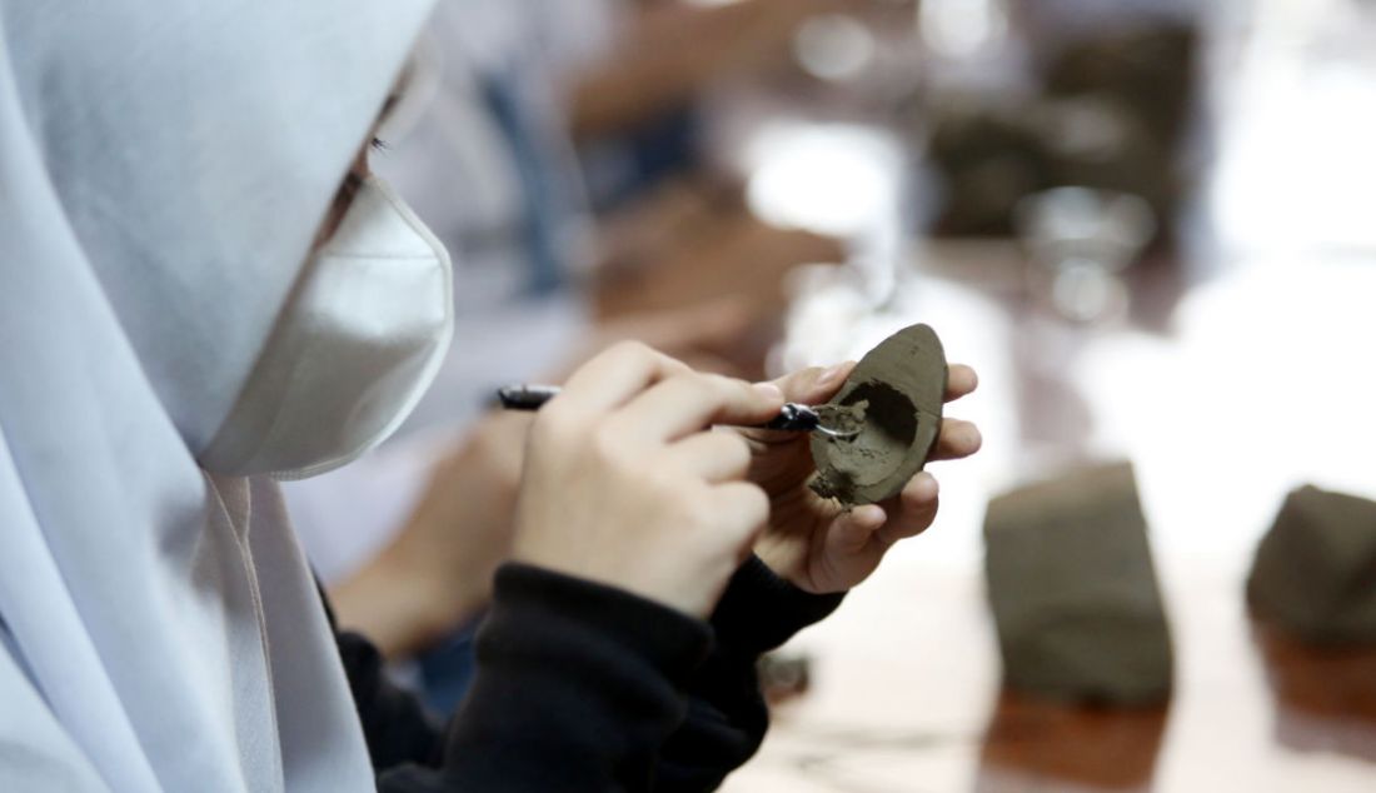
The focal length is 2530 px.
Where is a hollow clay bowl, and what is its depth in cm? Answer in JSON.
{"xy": [886, 420], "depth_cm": 112.7}
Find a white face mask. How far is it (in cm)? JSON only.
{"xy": [345, 347], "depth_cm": 105.8}
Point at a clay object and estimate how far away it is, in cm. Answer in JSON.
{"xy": [1077, 590], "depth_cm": 135.9}
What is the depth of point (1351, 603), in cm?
138.3
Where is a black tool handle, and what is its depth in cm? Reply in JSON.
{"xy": [549, 393], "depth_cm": 110.5}
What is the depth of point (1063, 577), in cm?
136.8
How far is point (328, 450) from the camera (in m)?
1.090
